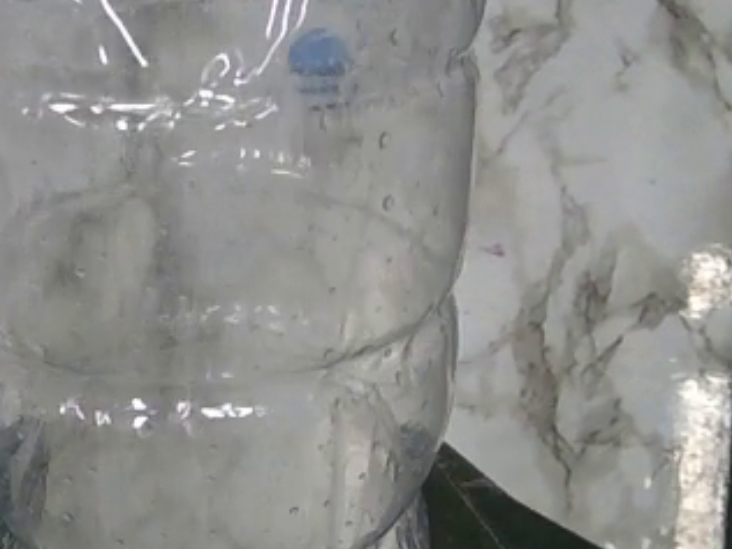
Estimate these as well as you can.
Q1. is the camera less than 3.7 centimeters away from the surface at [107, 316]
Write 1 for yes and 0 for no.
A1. 0

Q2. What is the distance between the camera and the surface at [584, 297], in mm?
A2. 430

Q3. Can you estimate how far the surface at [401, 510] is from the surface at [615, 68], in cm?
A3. 43.3

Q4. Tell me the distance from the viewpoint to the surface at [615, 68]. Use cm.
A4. 49.0

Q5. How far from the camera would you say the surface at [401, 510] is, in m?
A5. 0.096

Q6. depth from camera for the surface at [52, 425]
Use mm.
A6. 82

